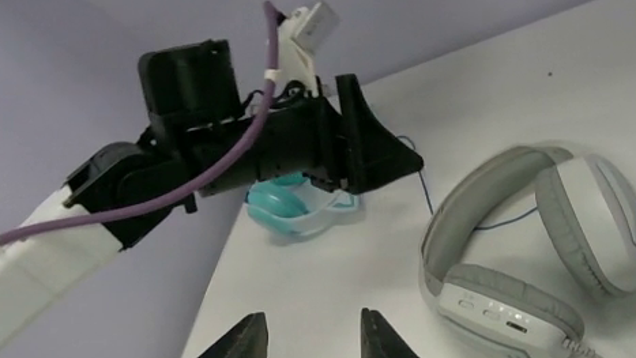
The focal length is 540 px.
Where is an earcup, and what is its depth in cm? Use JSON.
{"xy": [512, 291], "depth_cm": 37.8}
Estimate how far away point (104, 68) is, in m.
0.86
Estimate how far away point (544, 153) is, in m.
0.48
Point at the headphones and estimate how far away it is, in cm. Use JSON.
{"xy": [591, 213], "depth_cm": 35.8}
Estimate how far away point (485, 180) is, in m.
0.51
